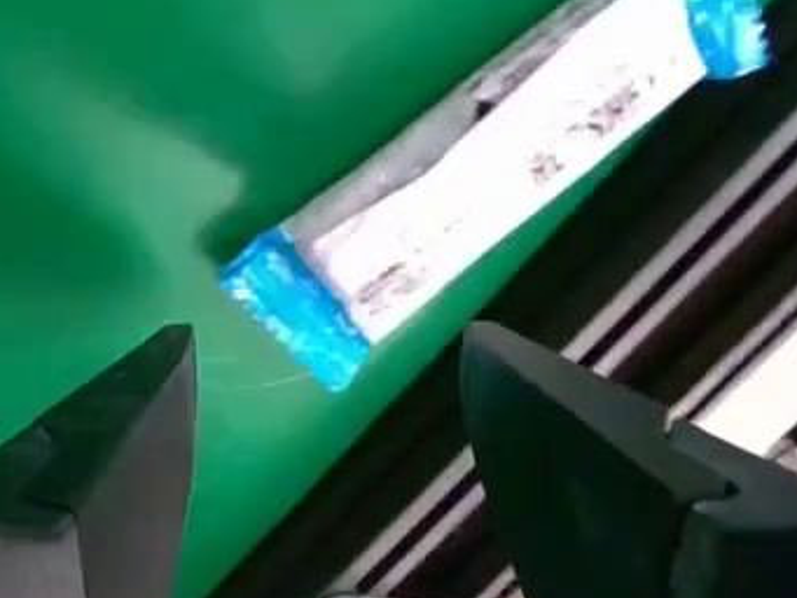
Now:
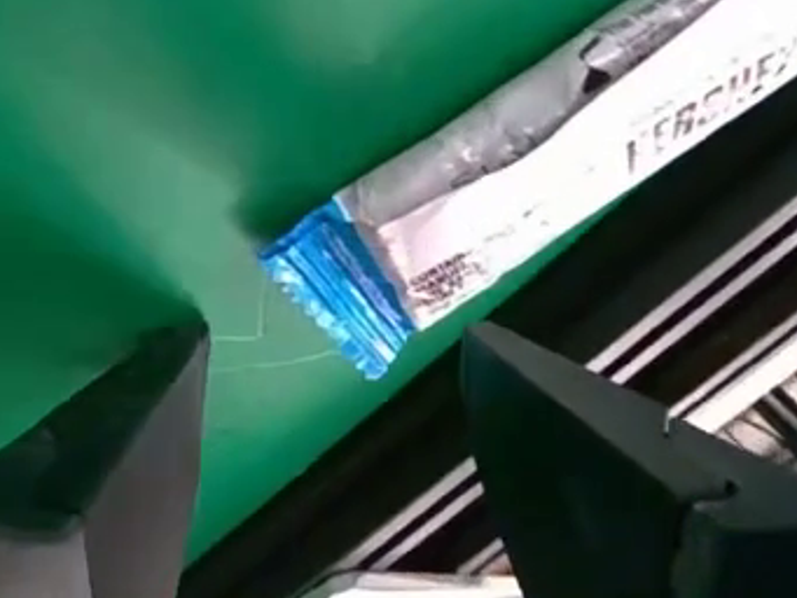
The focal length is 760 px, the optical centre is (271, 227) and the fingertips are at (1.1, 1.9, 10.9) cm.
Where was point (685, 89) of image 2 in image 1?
[563, 113]
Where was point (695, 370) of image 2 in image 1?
[691, 371]
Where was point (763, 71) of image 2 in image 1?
[633, 94]
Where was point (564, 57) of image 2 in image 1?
[459, 92]
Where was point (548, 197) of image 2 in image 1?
[462, 212]
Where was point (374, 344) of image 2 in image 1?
[333, 356]
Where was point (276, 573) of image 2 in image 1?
out of view
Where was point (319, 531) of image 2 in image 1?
[316, 558]
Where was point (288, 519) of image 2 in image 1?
[288, 547]
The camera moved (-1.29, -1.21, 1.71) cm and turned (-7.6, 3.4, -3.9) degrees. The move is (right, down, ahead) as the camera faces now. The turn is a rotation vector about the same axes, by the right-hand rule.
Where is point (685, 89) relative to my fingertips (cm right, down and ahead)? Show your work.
Same point in image 1: (563, 113)
Lens distortion: small
Without the rotation = (563, 113) rotated by (7.6, -3.4, 3.9) degrees = (530, 30)
Disparity in x = 530 - 685 = -155 px
Pixels from centre = 530 - 271 = 259 px
Depth = (focal length · move right - pixels from centre · move ahead) / disparity = (760 · (-1.29) - 259 · 1.71) / (-155) = (-980.4 - 442.89) / (-155) = -1423.29 / (-155) = 9.2 cm
Right of the camera = (x - centre x) · depth / focal length = (685 - 271) · 9.2 / 760 = 5.0 cm
Down from the camera = (y - centre y) · depth / focal length = (89 - 227) · 9.2 / 760 = -1.7 cm
Offset = (right, down, depth) - fingertips = (5.0, -1.7, 9.2) - (1.1, 1.9, 10.9) = (3.9, -3.6, -1.7) cm
Between the fingers? no
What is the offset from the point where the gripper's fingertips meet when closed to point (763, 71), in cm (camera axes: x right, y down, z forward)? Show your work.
Same point in image 1: (633, 94)
Lens distortion: small
Without the rotation = (633, 94) rotated by (7.6, -3.4, 3.9) degrees = (601, 16)
Disparity in x = 601 - 763 = -162 px
Pixels from centre = 601 - 271 = 330 px
Depth = (focal length · move right - pixels from centre · move ahead) / disparity = (760 · (-1.29) - 330 · 1.71) / (-162) = (-980.4 - 564.3) / (-162) = -1544.7 / (-162) = 9.5 cm
Right of the camera = (x - centre x) · depth / focal length = (763 - 271) · 9.5 / 760 = 6.2 cm
Down from the camera = (y - centre y) · depth / focal length = (71 - 227) · 9.5 / 760 = -1.9 cm
Offset = (right, down, depth) - fingertips = (6.2, -1.9, 9.5) - (1.1, 1.9, 10.9) = (5.1, -3.8, -1.4) cm
Between the fingers? no
